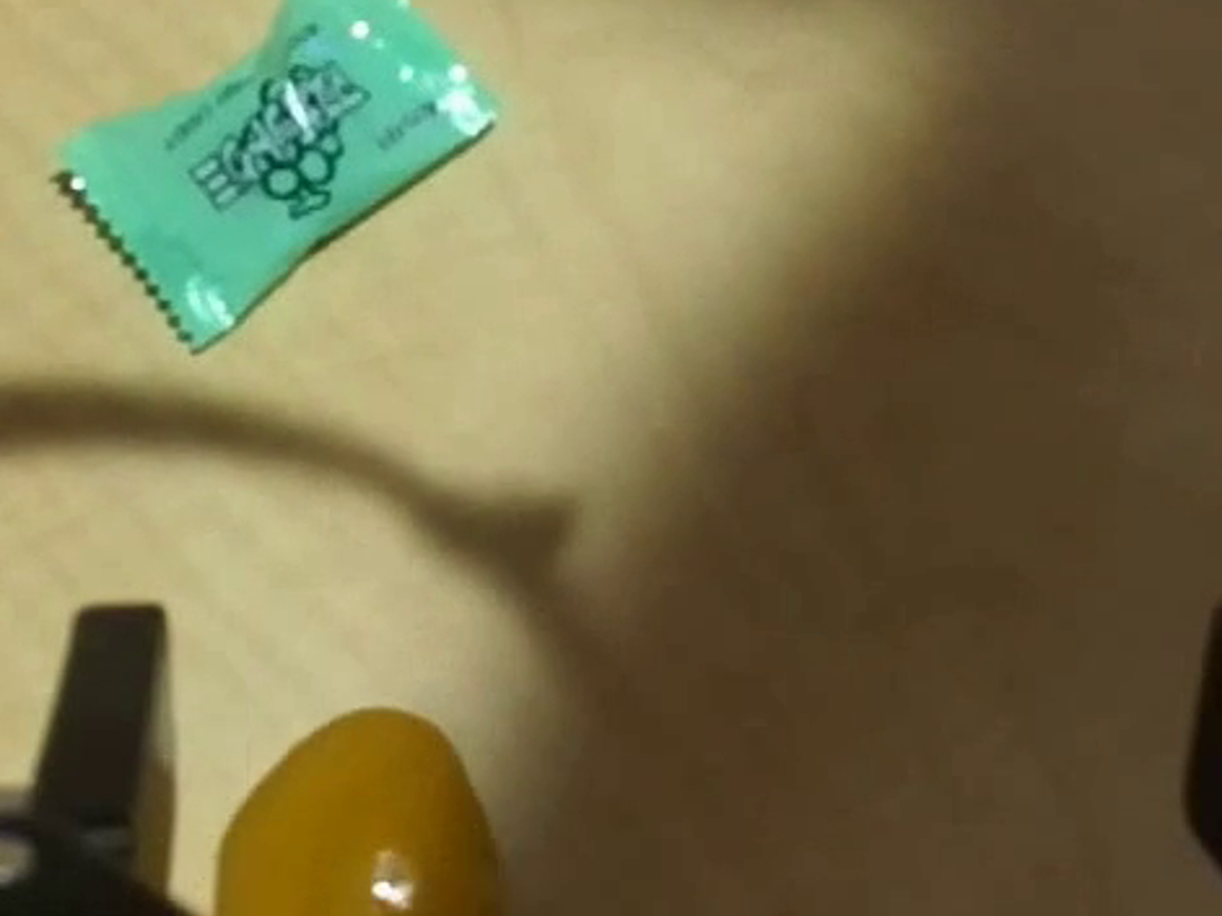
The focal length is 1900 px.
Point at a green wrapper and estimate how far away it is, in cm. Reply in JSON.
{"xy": [219, 177], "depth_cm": 27.3}
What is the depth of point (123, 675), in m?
0.140
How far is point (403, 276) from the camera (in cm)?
27.6
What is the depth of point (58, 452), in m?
0.269
